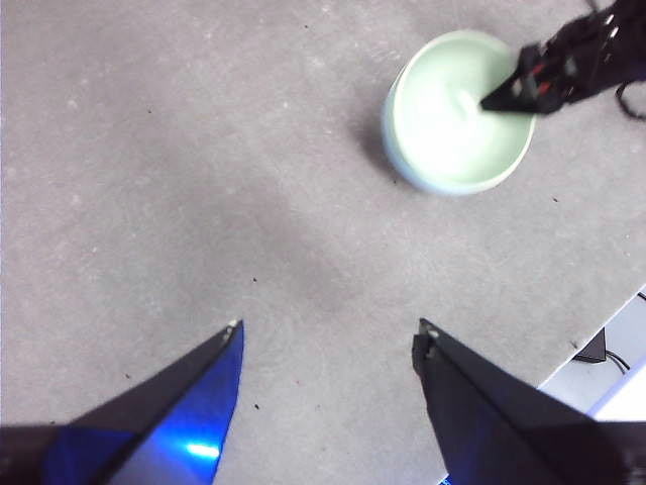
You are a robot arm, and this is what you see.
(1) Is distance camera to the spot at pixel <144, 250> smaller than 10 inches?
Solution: no
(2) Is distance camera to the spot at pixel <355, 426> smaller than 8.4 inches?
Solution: no
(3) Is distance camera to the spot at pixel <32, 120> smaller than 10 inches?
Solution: no
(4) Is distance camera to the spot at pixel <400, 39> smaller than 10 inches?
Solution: no
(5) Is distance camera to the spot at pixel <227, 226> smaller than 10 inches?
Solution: no
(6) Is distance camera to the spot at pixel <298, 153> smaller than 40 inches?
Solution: yes
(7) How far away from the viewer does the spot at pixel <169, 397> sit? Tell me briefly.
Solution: 3.4 inches from the camera.
